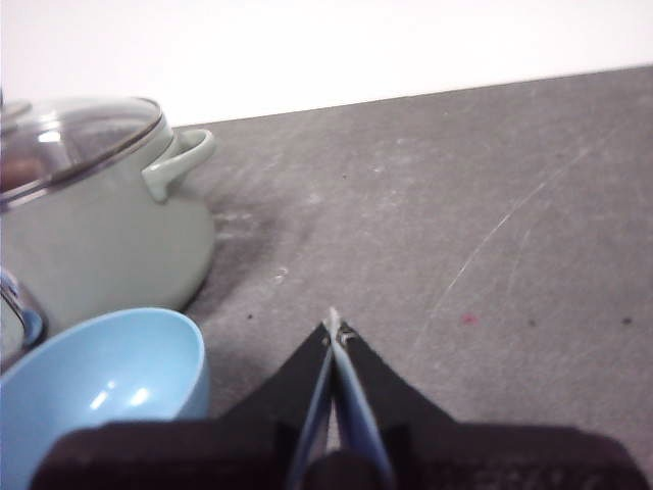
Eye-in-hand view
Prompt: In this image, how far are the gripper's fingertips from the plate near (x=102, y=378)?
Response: From the end effector fingertips to the plate near (x=102, y=378) it is 21.7 cm.

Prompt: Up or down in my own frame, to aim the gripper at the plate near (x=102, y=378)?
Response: To aim directly at the plate near (x=102, y=378), the end effector must shift, in its own frame, down.

